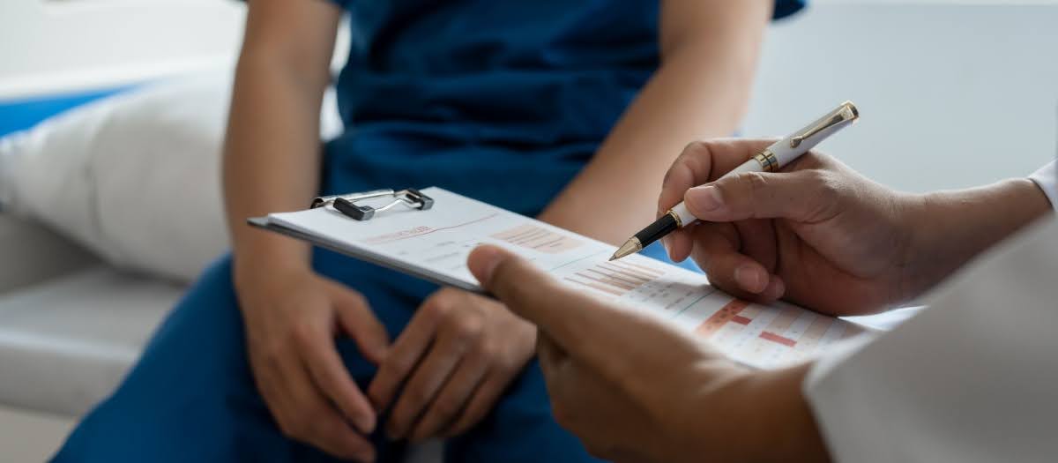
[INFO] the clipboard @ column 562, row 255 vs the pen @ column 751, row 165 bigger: the clipboard
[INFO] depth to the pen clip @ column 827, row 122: 56 cm
